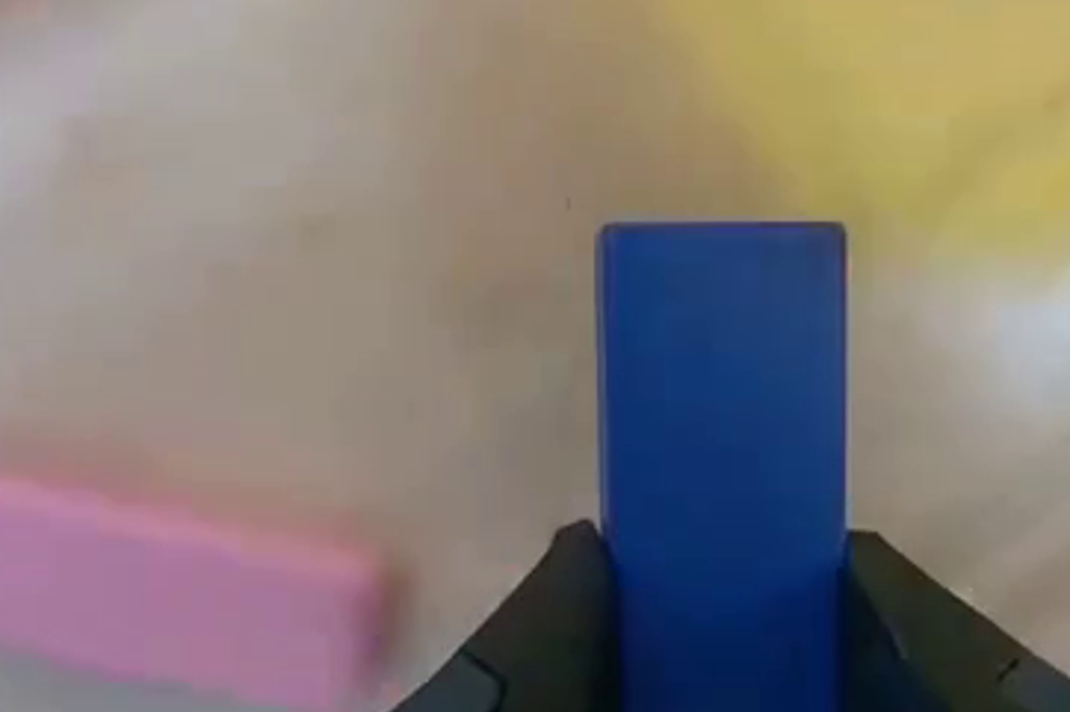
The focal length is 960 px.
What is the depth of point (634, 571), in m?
0.094
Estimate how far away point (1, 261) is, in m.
0.157
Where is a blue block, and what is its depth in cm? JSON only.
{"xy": [725, 559], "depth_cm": 9.4}
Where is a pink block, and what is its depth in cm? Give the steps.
Position in the image: (119, 583)
Edge pixels: (110, 674), (152, 498)
Size in pixels = sqrt((152 - 110)^2 + (674 - 498)^2) = 181 px
True size ≈ 3.1 cm
Depth = focal length * true size / size in pixels = 960 * 3.1 / 181 = 16.4 cm
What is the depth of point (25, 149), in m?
0.155
